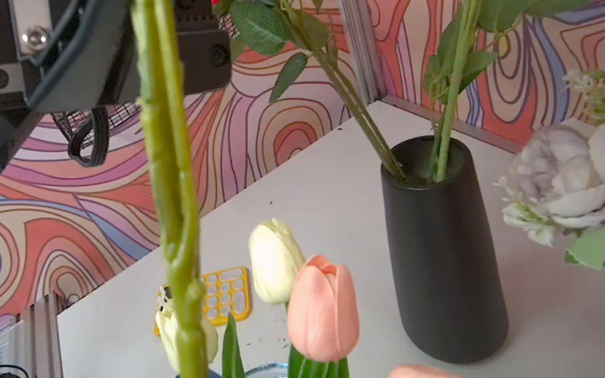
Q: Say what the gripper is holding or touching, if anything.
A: Possibly a green stem; it's unclear
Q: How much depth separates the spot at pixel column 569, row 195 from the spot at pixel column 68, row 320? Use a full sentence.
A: Compared with the spot at pixel column 569, row 195, the spot at pixel column 68, row 320 is farther from the lens by 440 mm.
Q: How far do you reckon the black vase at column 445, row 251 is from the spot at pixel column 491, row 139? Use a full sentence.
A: Between the black vase at column 445, row 251 and the spot at pixel column 491, row 139, the distance is 368 mm.
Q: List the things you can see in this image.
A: There are pink and cream tulips, a pale ruffled flower, a dark vase with green stems, a thick green stem up close, a yellow-orange object with pale buttons, a white table, swirl-patterned walls and some black equipment.
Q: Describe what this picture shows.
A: A robot's wrist camera looks over a white table with artificial flowers, a dark vase holding leafy stems and a yellow-orange item with pale buttons, in front of colourful swirl-patterned walls.
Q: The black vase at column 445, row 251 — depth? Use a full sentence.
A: From the lens, the black vase at column 445, row 251 is about 460 mm away.
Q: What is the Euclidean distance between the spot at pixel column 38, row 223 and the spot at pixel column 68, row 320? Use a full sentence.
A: The Euclidean distance from the spot at pixel column 38, row 223 to the spot at pixel column 68, row 320 measures 163 mm.
